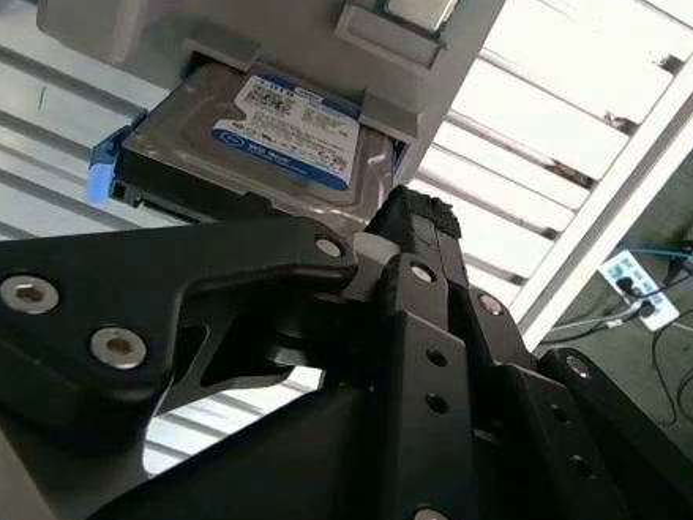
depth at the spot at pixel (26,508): 6.7 centimetres.
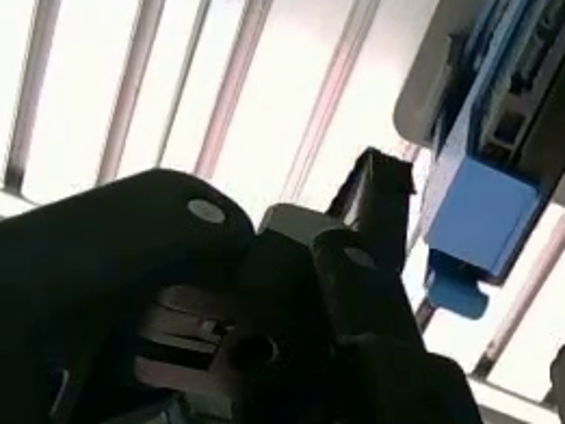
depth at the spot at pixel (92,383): 9.8 centimetres.
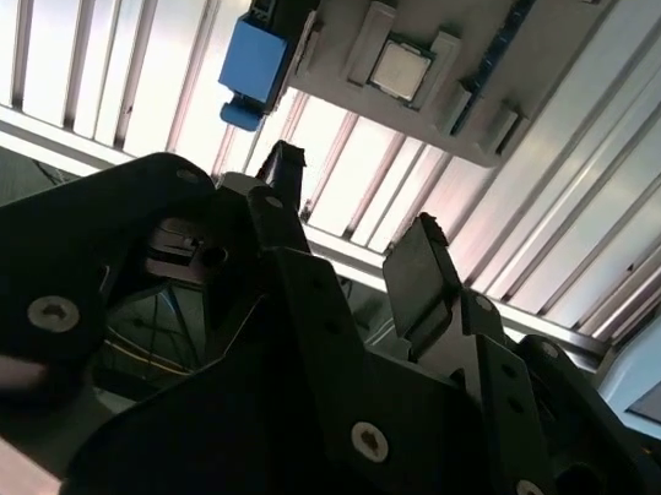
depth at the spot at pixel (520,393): 9.1 centimetres.
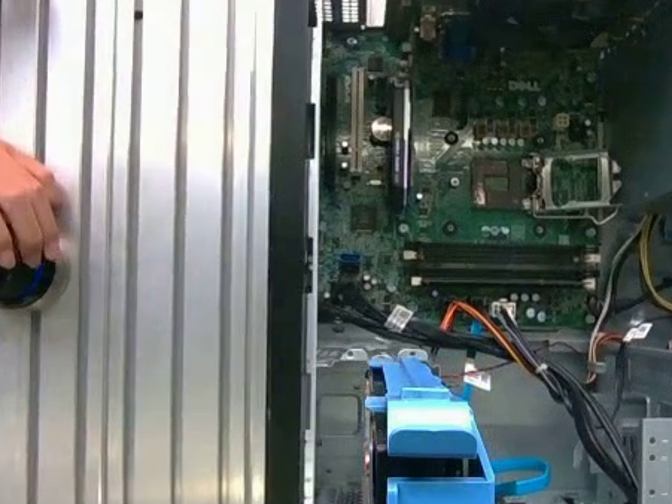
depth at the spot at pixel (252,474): 49.2 centimetres.
